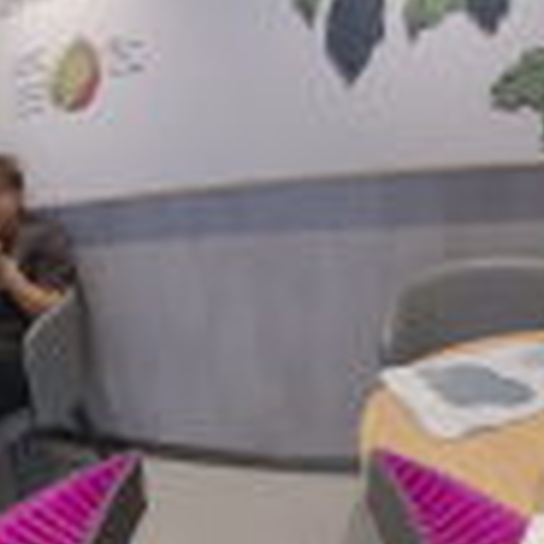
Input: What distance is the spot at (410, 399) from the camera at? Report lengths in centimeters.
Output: 64
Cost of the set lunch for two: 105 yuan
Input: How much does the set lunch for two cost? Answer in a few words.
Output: 105 yuan
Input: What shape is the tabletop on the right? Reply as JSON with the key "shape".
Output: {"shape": "round"}
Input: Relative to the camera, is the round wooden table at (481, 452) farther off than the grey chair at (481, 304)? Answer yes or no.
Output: no
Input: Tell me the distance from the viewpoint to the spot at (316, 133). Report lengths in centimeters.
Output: 150
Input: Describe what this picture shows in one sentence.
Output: A gripper with magenta ridged fingers points into a seating area with grey chairs, a wooden table, a person sitting at the left, and a wall decorated with plant illustrations.
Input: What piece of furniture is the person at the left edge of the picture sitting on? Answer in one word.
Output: Chair
